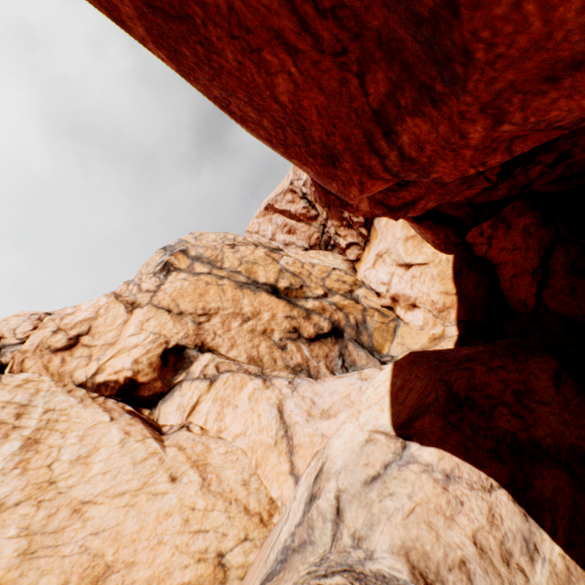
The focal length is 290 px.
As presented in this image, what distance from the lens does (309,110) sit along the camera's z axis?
2.63 meters

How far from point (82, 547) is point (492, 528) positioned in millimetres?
9372

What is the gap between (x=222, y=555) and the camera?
24.2ft

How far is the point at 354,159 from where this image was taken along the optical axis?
3.02 meters

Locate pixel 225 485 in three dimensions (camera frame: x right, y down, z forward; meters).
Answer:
(-2.11, 6.07, 9.19)

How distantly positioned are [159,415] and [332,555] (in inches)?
522

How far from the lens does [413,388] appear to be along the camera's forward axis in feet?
15.9

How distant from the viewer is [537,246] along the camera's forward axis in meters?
14.8

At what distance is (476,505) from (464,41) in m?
4.92

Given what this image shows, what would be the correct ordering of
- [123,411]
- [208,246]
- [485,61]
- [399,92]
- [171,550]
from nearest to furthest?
[485,61], [399,92], [171,550], [123,411], [208,246]

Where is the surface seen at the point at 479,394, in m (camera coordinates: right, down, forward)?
(2.98, 1.63, 4.66)

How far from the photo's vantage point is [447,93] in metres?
1.84

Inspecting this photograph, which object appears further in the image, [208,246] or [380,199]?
[208,246]

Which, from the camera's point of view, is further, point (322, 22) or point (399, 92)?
point (399, 92)

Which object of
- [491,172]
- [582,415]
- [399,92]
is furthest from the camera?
[491,172]

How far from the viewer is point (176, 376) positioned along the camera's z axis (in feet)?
50.9

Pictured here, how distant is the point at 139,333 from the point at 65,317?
19.0 feet

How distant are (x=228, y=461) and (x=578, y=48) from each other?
11.8 m

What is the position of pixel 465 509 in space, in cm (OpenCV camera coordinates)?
(223, 280, 377)

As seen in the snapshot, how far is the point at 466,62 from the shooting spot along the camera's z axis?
1506 millimetres

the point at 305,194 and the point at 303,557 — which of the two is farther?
the point at 305,194

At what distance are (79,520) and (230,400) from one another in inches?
227

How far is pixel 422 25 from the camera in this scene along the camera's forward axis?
1.52 metres
